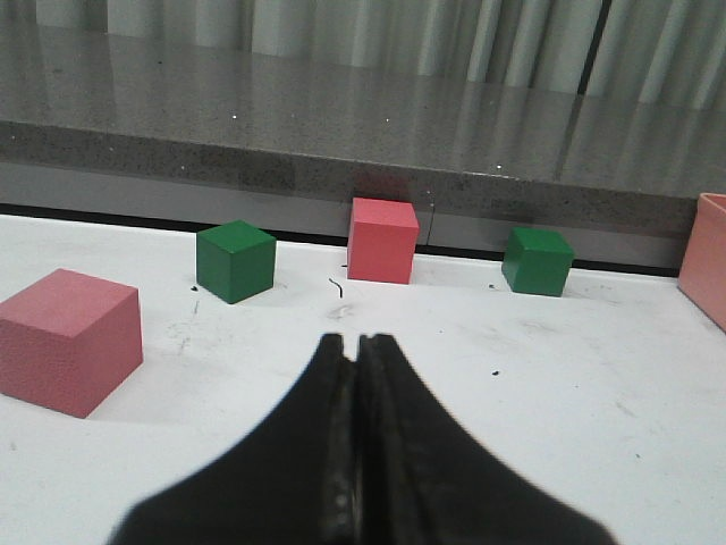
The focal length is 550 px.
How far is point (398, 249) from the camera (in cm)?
51.5
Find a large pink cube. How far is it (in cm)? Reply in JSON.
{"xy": [69, 340], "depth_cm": 31.1}
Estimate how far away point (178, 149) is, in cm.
54.1
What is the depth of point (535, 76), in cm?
117.4
